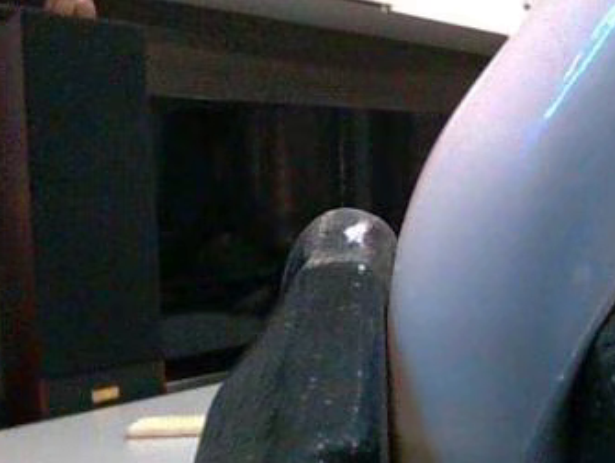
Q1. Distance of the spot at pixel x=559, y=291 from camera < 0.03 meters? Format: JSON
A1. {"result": false}

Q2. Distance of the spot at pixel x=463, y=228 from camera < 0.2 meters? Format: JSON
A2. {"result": true}

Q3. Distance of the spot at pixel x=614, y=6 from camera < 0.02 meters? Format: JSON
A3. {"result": false}

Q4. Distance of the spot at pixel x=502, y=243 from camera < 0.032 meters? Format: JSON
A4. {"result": false}

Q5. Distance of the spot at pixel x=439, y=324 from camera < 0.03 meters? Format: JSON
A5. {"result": false}

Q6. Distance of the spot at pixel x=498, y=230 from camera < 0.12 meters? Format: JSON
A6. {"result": true}

